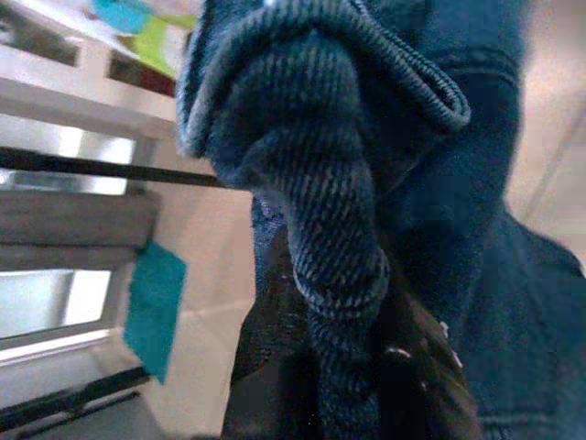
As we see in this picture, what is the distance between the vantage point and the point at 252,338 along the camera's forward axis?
0.063m

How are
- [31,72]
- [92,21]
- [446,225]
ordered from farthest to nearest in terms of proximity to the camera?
[31,72] > [92,21] > [446,225]

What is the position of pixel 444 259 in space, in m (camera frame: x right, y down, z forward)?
(0.036, 0.009, 0.089)

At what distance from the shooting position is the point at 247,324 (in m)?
0.068

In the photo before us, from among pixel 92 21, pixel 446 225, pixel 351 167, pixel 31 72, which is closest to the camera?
pixel 351 167

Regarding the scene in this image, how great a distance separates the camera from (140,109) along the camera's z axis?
94.1 centimetres

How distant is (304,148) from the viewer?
55mm

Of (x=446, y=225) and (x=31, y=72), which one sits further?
(x=31, y=72)

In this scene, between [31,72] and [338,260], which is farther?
[31,72]

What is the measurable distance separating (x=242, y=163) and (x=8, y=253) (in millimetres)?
1263

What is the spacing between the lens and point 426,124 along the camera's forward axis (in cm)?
7.1

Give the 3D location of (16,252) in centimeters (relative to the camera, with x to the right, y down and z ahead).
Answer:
(-79.7, 9.0, 104.8)

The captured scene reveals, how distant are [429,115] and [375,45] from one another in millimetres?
19

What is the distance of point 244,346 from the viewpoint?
6.4 cm

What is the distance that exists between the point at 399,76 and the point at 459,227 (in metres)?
0.044

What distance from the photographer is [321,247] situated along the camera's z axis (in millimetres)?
55

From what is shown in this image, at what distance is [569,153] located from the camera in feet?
2.240

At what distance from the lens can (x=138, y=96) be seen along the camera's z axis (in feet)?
3.065

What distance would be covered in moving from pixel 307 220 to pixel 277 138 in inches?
0.51

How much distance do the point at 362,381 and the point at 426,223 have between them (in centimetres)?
4.8

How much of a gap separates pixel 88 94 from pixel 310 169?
100.6cm

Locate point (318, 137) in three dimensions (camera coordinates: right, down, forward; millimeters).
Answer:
(3, -12, 54)
